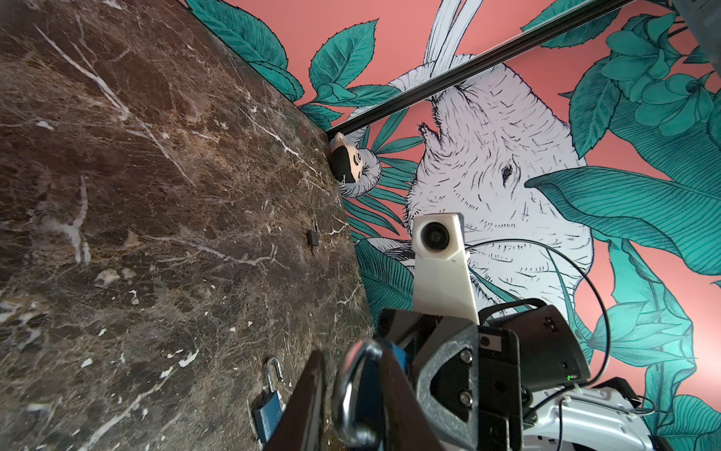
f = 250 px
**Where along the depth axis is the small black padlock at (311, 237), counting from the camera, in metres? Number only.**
0.54

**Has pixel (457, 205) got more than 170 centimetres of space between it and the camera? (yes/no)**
no

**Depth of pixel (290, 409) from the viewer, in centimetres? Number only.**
7

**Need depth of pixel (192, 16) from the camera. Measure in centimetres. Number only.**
40

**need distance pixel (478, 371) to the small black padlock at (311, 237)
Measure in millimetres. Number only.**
414

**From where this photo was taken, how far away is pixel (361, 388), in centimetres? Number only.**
10

